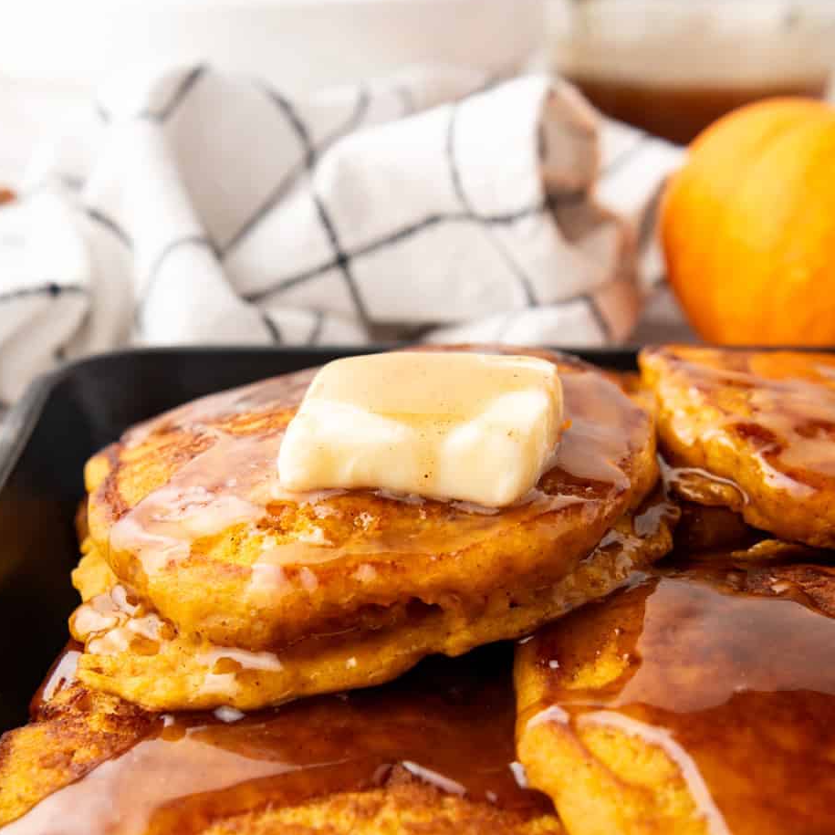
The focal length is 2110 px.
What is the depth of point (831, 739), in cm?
30.5
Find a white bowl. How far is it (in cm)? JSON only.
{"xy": [249, 22], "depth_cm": 57.5}
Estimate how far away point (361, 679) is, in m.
0.326
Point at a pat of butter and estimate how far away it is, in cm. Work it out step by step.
Position in the image: (426, 424)
Opposite edges: (286, 434), (561, 418)
Size in the image = sqrt((561 - 286)^2 + (434 - 418)^2) = 275 px
Actual size ≈ 4.3 cm
Distance = focal length * actual size / size in the image = 2110 * 4.3 / 275 = 33.0 cm
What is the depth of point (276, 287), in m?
0.536
